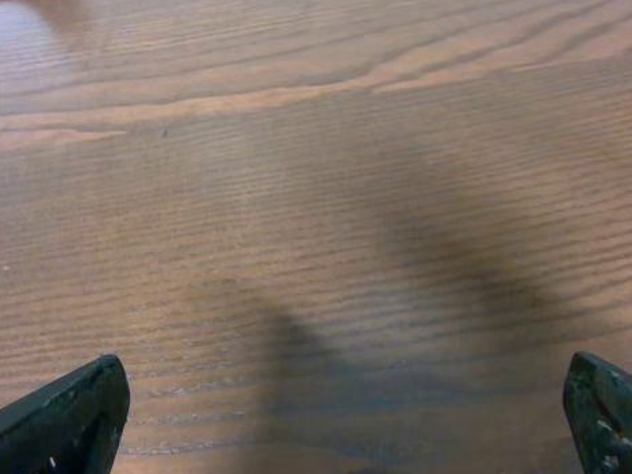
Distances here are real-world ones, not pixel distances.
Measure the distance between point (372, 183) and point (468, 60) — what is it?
0.345 ft

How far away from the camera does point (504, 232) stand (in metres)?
0.18

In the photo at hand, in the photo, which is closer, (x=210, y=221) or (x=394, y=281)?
(x=394, y=281)

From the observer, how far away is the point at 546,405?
146 millimetres

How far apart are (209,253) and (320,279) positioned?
53mm

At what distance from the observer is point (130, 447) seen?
159mm

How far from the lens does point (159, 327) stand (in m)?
0.18

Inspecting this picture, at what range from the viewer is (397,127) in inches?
8.87

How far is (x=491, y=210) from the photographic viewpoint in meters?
0.19

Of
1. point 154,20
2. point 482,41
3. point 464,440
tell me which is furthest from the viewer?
point 154,20

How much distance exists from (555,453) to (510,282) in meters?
0.06

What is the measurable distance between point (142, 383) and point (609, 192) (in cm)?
21.1

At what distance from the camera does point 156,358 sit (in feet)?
0.58

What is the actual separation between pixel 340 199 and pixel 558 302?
0.331 feet

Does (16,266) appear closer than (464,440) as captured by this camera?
No

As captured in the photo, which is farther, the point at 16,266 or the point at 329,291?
the point at 16,266

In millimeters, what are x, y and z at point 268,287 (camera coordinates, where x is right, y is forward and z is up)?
(-19, 185, -21)

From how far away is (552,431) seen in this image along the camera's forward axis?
5.57 inches

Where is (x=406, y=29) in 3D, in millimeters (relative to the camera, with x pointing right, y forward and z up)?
(57, 270, 130)

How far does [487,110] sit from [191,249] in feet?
0.54

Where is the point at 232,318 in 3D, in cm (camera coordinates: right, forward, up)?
(-3.4, 18.0, -3.3)

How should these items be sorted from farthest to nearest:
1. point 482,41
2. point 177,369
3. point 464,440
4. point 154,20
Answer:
point 154,20
point 482,41
point 177,369
point 464,440

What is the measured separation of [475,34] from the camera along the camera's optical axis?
0.26 m
